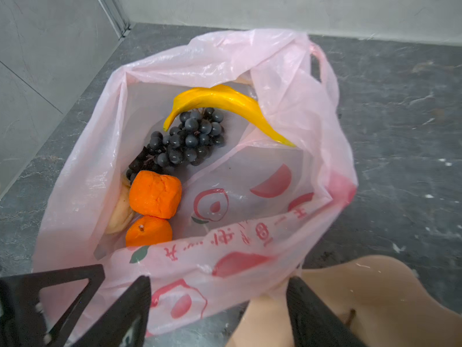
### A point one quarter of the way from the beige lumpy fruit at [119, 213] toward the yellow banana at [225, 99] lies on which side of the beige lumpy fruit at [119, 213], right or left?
Right

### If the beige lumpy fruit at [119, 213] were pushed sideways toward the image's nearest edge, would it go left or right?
Left

